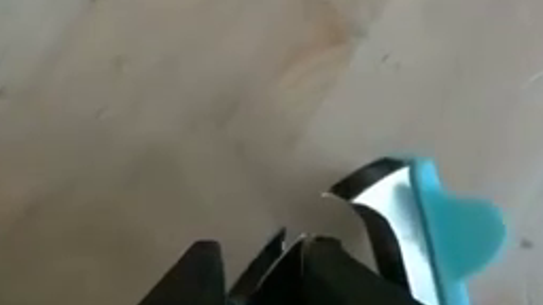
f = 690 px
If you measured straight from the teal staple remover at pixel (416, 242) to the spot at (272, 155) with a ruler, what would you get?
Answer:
about 0.030 metres
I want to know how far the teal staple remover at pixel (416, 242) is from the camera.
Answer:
about 0.127 metres
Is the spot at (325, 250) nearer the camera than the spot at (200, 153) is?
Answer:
yes
